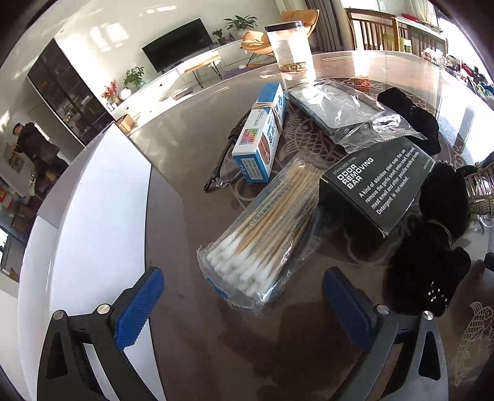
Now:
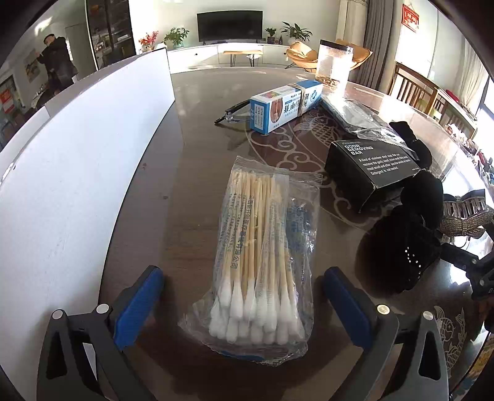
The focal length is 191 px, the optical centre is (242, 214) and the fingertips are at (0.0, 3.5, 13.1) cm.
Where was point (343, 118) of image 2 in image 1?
[325, 121]
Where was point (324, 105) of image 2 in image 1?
[300, 107]
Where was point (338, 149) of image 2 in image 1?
[332, 188]
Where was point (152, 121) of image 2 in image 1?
[140, 201]
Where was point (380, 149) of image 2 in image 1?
[382, 154]
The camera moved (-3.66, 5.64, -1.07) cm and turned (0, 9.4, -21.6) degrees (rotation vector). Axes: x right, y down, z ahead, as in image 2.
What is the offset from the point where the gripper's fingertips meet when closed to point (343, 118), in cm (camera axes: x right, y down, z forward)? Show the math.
Same point in image 1: (325, 121)
Lens distortion: too large to triangulate
Depth ≈ 19.4 cm
Right of the camera ≈ 12.8 cm
Down from the camera ≈ -12.2 cm
Offset = (right, down, depth) - fingertips = (12.8, -12.2, 19.4) - (0.0, 3.5, 13.1) = (12.8, -15.7, 6.3) cm
Is that point where the fingertips would close? no
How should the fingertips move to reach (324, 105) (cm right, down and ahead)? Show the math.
Same point in image 1: (300, 107)
Lens distortion: too large to triangulate
Depth ≈ 23.5 cm
Right of the camera ≈ 12.3 cm
Down from the camera ≈ -16.5 cm
Offset = (right, down, depth) - fingertips = (12.3, -16.5, 23.5) - (0.0, 3.5, 13.1) = (12.3, -20.0, 10.4) cm
Is that point where the fingertips would close? no
